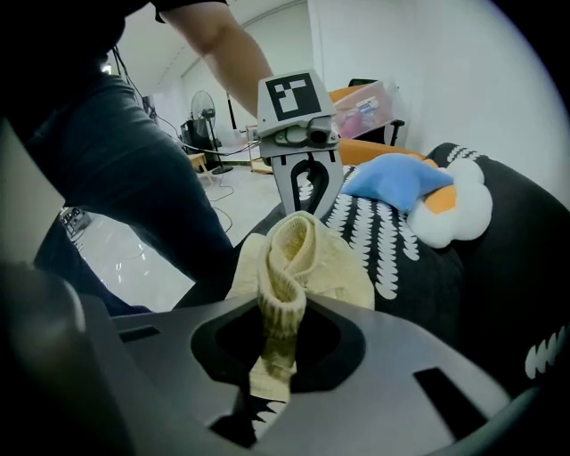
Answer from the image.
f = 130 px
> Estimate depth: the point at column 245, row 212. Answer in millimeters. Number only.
1149
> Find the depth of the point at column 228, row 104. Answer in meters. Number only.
2.041
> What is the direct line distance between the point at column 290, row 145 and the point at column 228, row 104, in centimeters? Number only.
318.2
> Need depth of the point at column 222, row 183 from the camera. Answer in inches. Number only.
70.1
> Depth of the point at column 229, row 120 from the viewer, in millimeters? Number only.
2237
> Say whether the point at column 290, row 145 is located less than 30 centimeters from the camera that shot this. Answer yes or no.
Yes.
